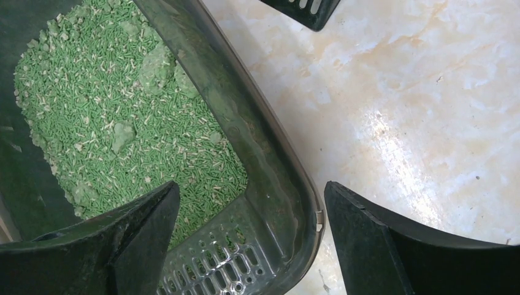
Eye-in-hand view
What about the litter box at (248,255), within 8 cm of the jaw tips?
yes

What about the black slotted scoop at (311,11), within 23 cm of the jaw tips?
yes

